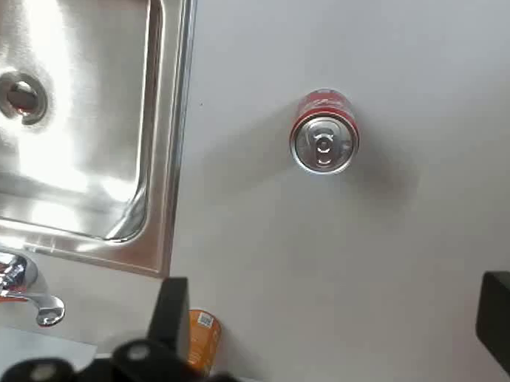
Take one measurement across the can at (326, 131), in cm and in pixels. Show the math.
Physical size ≈ 5.4 cm
Edges: (291, 131), (358, 131)
Apparent size = 358 − 291 = 67 px
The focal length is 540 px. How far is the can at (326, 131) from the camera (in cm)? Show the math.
Depth = focal length × physical size ÷ apparent size = 540 × 5.4 ÷ 67 = 43.5 cm
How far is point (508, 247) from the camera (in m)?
0.567
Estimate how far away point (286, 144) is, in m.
0.555
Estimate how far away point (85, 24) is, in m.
0.606
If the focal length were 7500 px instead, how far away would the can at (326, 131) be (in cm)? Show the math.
Depth = focal length × physical size ÷ apparent size = 7500 × 5.4 ÷ 67 = 604.5 cm
